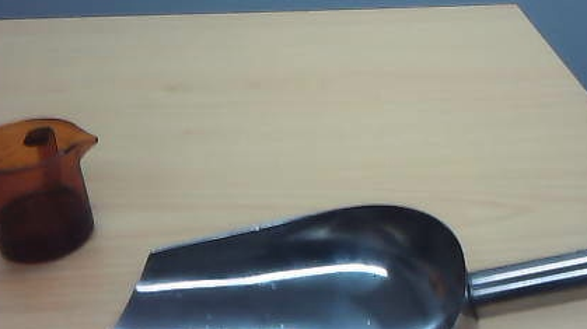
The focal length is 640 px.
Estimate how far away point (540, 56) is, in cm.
59.0
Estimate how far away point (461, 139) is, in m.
0.459
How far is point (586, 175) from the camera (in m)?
0.416
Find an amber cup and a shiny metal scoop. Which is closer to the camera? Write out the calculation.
Amber cup: at (27, 188), depth: about 32.6 cm
Shiny metal scoop: at (320, 315), depth: about 28.9 cm
Comparison: 28.9 < 32.6
Closer: shiny metal scoop
